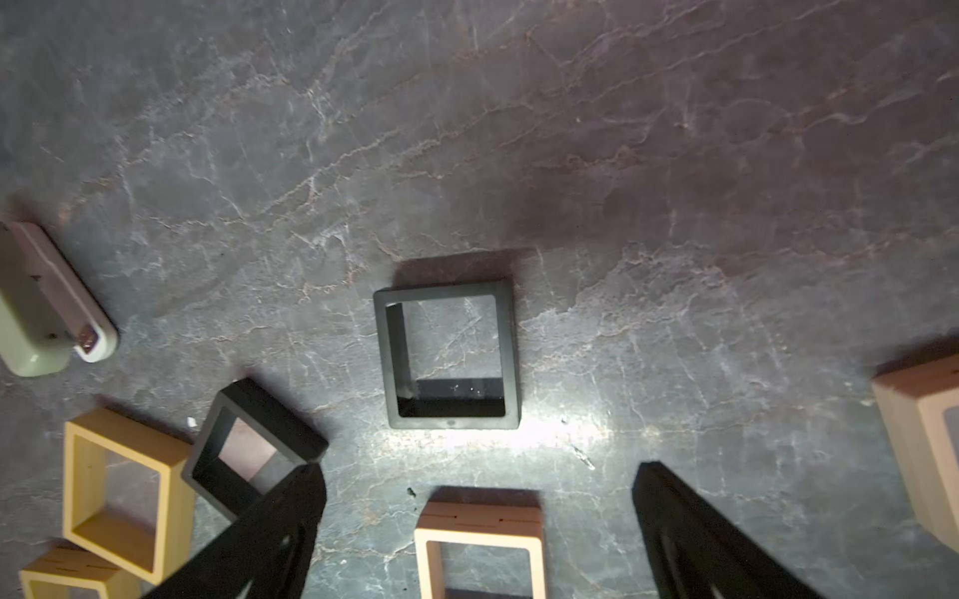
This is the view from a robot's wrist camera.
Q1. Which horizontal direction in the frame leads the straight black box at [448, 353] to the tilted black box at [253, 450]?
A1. left

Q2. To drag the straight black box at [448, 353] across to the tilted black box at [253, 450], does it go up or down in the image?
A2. down

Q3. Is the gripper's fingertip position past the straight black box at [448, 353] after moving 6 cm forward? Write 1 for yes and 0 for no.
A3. 0

